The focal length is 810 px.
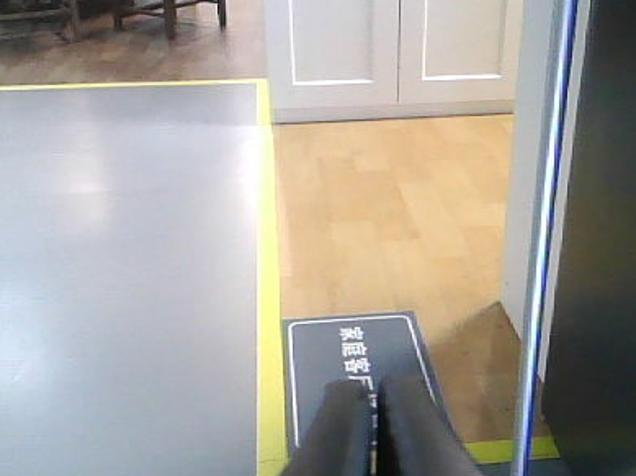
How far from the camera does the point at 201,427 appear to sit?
1.497 meters

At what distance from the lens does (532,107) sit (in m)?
1.537

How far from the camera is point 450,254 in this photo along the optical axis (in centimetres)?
201.4

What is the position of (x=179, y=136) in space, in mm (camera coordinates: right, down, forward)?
(-474, -347, 2786)

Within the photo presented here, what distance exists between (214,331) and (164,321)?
0.416 ft

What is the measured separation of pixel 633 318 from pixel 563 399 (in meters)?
0.327

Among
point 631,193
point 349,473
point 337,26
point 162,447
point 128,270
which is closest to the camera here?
point 349,473

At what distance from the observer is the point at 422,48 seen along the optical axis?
9.267ft

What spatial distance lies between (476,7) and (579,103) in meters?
1.730

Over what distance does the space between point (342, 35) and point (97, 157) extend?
923 millimetres

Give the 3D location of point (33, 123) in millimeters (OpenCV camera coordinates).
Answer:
(-1014, -409, 2962)

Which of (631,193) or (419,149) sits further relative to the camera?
(419,149)

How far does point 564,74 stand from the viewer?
2.595ft

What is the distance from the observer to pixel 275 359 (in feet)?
5.428

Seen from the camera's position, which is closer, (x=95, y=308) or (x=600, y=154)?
(x=600, y=154)

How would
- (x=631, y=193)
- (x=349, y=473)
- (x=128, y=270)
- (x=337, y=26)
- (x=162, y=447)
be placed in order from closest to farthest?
(x=349, y=473)
(x=631, y=193)
(x=162, y=447)
(x=128, y=270)
(x=337, y=26)

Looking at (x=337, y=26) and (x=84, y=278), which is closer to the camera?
(x=84, y=278)

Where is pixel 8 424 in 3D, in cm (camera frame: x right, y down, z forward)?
(-57.7, 35.0, 155.4)

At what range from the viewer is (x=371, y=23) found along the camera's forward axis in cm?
278.1

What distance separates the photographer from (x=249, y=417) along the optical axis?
4.948ft

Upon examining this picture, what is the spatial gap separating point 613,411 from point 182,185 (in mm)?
1610

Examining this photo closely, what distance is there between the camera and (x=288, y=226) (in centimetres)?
219.1

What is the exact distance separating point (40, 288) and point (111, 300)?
0.643 ft
